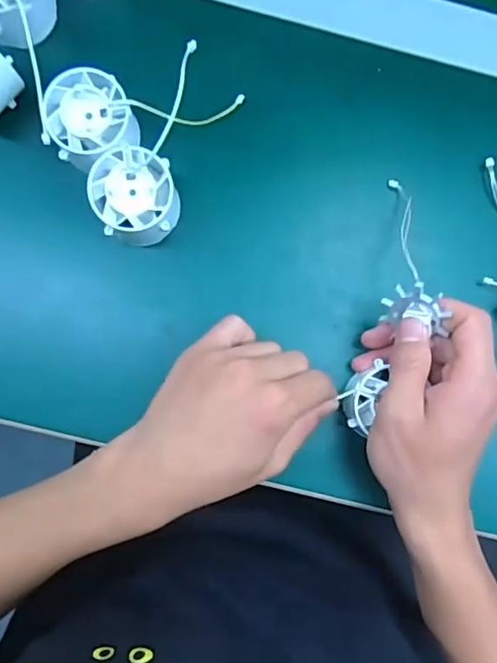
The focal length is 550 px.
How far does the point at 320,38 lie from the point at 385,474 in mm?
288

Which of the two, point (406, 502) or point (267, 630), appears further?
point (406, 502)

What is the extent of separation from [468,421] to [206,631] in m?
0.175

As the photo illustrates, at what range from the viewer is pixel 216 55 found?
399 millimetres

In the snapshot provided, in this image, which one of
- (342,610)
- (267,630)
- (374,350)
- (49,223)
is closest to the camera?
(267,630)

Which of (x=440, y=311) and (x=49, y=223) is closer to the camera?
(x=440, y=311)

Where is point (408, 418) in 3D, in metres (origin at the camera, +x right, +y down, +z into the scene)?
(0.088, 0.049, 0.296)

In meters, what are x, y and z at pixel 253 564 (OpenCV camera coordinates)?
(0.004, 0.159, 0.358)

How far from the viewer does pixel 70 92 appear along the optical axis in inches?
13.38

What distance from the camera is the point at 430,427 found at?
0.952 feet

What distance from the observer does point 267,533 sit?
401 millimetres

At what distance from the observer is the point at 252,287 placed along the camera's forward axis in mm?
461

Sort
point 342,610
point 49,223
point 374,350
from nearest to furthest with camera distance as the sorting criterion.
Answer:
point 342,610
point 374,350
point 49,223

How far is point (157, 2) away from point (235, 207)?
0.459ft

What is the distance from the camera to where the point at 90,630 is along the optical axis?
263mm

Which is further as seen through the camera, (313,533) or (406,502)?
(313,533)

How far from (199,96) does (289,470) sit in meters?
0.270

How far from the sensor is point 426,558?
30.6 cm

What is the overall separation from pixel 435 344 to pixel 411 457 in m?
0.070

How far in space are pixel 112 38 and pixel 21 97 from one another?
0.247ft

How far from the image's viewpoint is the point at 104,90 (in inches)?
13.54

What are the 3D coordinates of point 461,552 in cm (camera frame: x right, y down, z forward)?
(12.5, 13.0, 30.6)

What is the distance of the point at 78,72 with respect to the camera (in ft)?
1.114
